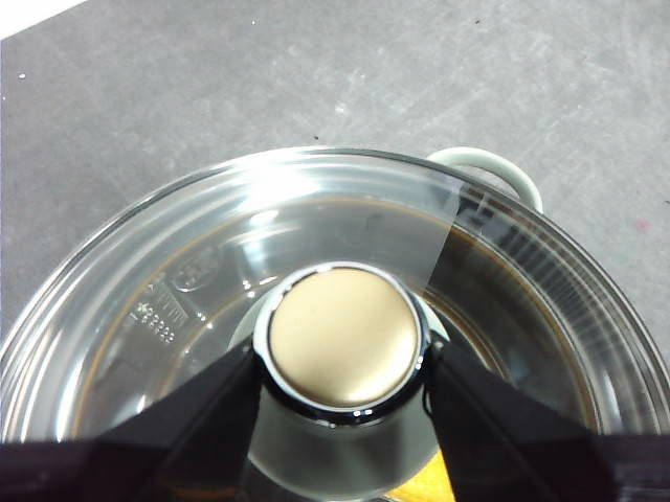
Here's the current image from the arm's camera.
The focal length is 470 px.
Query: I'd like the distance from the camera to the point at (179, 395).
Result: 3.7in
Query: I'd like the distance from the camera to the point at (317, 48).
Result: 18.2in
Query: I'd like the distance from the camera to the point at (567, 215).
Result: 15.1in
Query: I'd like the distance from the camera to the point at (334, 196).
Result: 9.2in
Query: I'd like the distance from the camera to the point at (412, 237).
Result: 9.5in
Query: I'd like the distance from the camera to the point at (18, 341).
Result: 7.3in
